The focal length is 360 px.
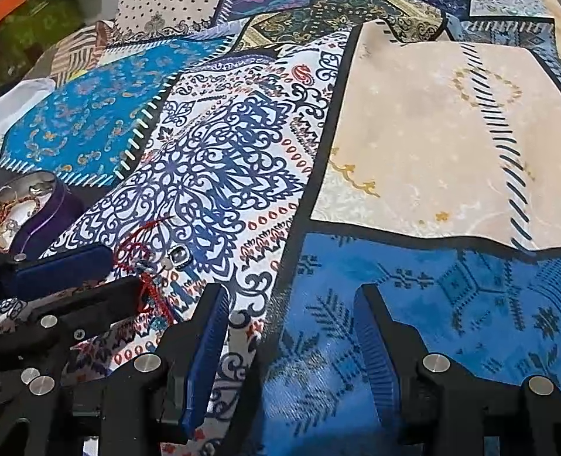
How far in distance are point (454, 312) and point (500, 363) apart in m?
0.03

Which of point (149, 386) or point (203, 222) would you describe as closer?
point (149, 386)

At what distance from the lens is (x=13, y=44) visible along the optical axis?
1.09m

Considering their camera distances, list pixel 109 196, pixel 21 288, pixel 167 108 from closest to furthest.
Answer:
pixel 21 288, pixel 109 196, pixel 167 108

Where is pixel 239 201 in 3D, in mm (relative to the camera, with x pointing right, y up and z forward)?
(-20, 12, 172)

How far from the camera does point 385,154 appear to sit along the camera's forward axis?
7.26 inches

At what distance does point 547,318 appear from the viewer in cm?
10.9

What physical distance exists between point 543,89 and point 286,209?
0.696 feet

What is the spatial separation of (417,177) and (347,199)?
39 mm

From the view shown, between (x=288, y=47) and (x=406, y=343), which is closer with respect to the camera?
(x=406, y=343)

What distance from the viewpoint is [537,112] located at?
7.26 inches

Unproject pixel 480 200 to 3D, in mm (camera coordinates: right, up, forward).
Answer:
(93, 12, 151)

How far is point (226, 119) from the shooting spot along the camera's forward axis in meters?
0.20

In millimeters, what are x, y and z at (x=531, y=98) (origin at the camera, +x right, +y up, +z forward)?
(174, 87, 195)

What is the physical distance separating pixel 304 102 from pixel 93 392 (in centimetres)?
18.2

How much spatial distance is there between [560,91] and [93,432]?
31.4cm

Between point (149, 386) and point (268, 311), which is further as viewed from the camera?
point (268, 311)

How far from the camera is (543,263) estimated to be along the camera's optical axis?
5.03 inches

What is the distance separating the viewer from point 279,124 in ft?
0.63

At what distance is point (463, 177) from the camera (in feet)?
0.53

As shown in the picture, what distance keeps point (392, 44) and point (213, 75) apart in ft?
0.51

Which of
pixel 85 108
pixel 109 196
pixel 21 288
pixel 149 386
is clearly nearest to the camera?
pixel 149 386

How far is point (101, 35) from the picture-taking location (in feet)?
2.83
